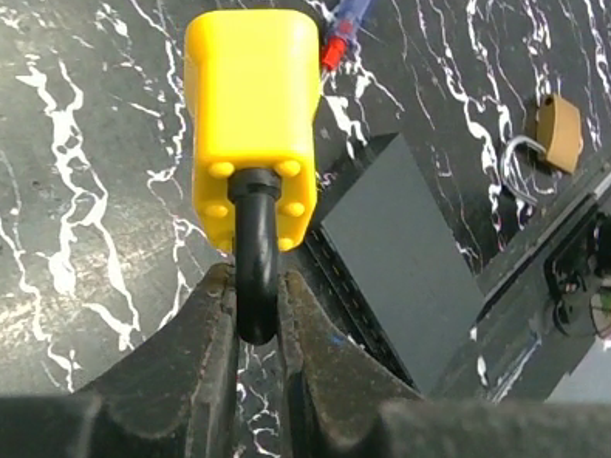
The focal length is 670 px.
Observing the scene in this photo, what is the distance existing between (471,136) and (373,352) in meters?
0.209

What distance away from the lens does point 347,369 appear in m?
0.089

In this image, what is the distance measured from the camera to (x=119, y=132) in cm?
34.3

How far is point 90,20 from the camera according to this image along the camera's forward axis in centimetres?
33.2

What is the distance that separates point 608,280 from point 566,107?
195mm

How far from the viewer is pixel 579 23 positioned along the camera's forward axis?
0.703 m

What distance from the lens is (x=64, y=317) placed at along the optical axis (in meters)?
0.323

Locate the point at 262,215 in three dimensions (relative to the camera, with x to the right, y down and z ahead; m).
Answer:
(-0.008, -0.003, 0.126)

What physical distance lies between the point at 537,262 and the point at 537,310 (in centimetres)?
4.4

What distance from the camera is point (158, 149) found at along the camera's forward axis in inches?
14.14

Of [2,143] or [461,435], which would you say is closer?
[461,435]

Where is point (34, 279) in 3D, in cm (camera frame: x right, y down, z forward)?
(-12.9, 2.4, 31.3)

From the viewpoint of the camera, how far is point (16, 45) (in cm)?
30.6

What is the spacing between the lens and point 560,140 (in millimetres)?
633

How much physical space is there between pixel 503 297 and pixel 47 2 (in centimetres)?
44.5

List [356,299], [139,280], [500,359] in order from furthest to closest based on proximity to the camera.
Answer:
1. [500,359]
2. [356,299]
3. [139,280]

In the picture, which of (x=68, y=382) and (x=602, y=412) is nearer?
(x=602, y=412)

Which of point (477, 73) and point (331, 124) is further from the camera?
point (477, 73)

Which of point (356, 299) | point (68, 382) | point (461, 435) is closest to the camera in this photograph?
point (461, 435)

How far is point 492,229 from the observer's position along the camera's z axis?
1.909ft

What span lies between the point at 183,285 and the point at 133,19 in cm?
14.7

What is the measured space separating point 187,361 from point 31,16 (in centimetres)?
27.7

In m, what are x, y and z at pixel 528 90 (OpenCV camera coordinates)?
(0.206, -0.129, 0.627)
